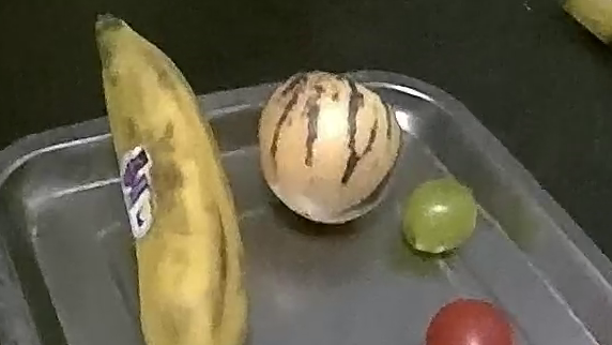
Is it wrong to say that the pale striped round fruit @ (330, 136) sits left of the banana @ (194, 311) from the camera's point of view? yes
In this photo, which edge of the pale striped round fruit @ (330, 136) faces toward the banana: left or right? left
